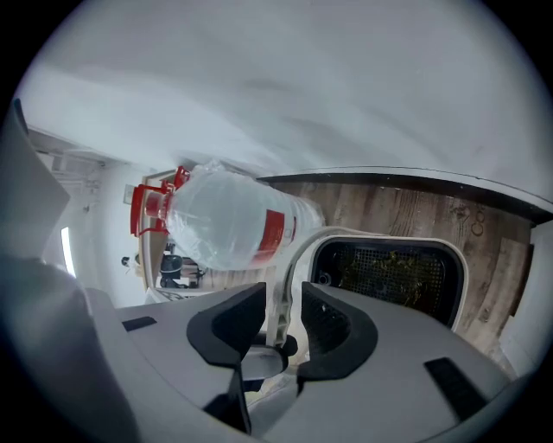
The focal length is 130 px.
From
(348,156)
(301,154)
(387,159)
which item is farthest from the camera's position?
(301,154)

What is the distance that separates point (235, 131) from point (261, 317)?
1.247 feet

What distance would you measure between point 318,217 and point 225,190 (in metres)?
0.305

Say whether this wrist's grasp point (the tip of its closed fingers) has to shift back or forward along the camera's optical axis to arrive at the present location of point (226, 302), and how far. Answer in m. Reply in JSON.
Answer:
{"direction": "back", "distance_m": 0.037}

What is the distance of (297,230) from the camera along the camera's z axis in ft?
1.229

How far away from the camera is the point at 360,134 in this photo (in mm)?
179

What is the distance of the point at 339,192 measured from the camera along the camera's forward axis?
420mm

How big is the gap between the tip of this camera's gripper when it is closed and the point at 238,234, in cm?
18.8

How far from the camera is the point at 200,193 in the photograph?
0.766 ft

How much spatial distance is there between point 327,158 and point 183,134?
18.87 inches

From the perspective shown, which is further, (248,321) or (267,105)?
(267,105)

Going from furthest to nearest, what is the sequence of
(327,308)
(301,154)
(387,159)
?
(301,154) > (387,159) > (327,308)

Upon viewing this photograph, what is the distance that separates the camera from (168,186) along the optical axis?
28.1 centimetres

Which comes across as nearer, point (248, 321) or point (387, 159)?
point (248, 321)

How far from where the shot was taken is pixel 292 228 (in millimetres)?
361

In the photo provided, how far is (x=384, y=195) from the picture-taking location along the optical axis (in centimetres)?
30.4

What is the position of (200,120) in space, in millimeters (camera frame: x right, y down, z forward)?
(-210, -255, 258)

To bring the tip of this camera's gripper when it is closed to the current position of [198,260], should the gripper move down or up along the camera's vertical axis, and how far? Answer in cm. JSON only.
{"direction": "down", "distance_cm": 3.9}

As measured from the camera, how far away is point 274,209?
0.327 metres

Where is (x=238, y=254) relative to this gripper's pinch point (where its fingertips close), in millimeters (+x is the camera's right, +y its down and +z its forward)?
(-91, 29, 183)

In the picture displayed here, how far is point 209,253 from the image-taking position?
257 mm

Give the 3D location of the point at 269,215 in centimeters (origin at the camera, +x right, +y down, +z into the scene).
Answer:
(-2.9, -0.9, 31.4)

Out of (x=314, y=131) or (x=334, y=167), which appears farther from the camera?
(x=334, y=167)

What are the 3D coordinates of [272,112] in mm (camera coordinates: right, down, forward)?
(-16, -193, 197)

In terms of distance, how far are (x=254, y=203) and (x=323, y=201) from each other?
280 millimetres

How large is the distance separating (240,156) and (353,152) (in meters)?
0.397

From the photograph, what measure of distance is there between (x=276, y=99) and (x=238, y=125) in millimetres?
139
